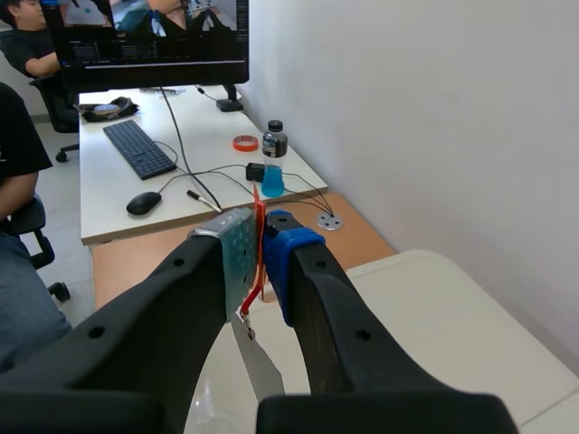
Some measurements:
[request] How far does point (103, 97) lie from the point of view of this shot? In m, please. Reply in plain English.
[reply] 1.489 meters from the camera.
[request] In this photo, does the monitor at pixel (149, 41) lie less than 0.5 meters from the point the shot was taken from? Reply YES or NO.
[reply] NO
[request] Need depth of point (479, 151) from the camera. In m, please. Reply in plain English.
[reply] Somewhere near 0.643 meters.
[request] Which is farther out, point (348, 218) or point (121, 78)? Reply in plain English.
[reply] Point (121, 78) is further.
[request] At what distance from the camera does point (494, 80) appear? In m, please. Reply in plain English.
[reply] Close to 0.592 meters.
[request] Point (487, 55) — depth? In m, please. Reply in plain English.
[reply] Roughly 0.593 meters.
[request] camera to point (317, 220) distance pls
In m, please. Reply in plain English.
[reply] It's about 0.986 meters away.
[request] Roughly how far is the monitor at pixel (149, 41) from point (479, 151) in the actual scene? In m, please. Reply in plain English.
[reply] About 1.035 meters, straight-line.
